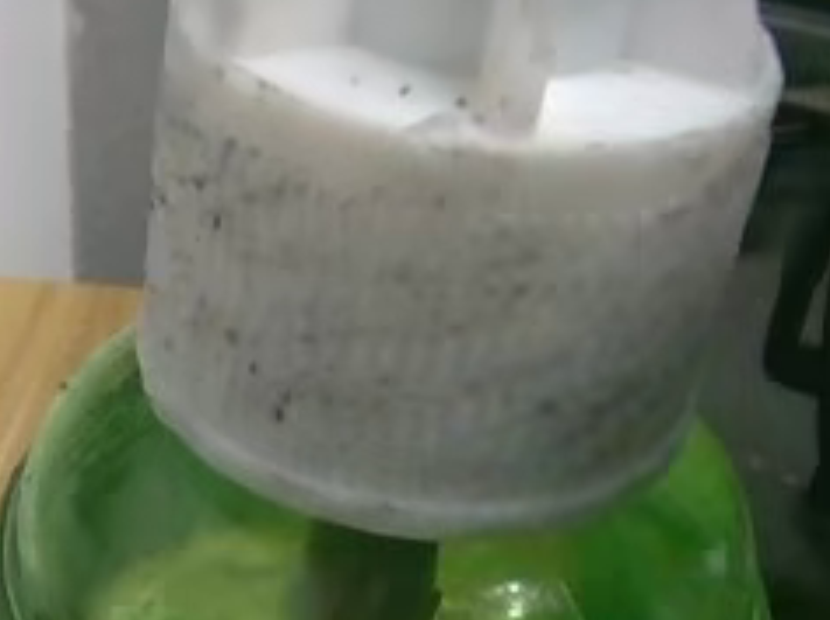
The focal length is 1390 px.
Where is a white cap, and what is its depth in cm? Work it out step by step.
Position in the image: (474, 75)
Opposite edges: (166, 63), (770, 110)
Size in pixels = sqrt((770 - 166)**2 + (110 - 63)**2) = 606 px
Real size ~ 2.5 cm
Depth = focal length * real size / size in pixels = 1390 * 2.5 / 606 = 5.7 cm
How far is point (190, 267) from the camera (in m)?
0.059
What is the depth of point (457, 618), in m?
0.062
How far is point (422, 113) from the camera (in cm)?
5.3
